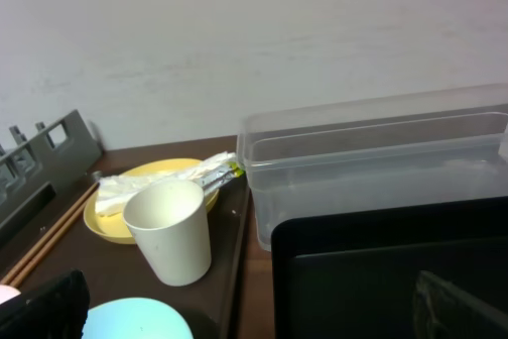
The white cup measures 2.5 inches across.
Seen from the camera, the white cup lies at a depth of 10.6 inches.
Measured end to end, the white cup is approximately 4.1 inches.
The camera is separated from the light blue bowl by 10.0 inches.
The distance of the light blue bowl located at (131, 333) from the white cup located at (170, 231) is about 3.3 inches.
